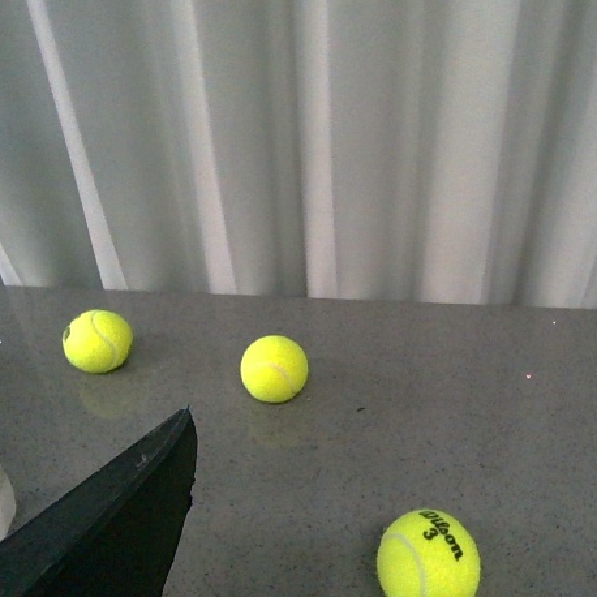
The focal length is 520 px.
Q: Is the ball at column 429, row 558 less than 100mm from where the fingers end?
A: No.
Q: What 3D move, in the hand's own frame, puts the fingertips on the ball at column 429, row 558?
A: 33mm right, then 220mm down, then 123mm forward.
